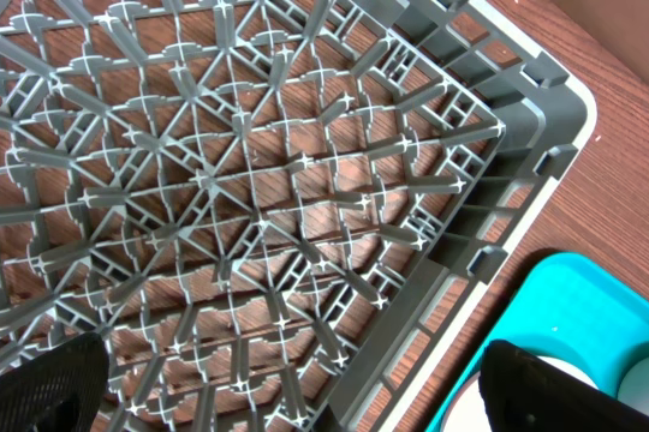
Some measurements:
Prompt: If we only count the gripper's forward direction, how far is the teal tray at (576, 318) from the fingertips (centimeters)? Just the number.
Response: 25.5

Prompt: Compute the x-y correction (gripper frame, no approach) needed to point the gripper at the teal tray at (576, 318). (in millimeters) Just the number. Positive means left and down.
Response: (-302, 208)

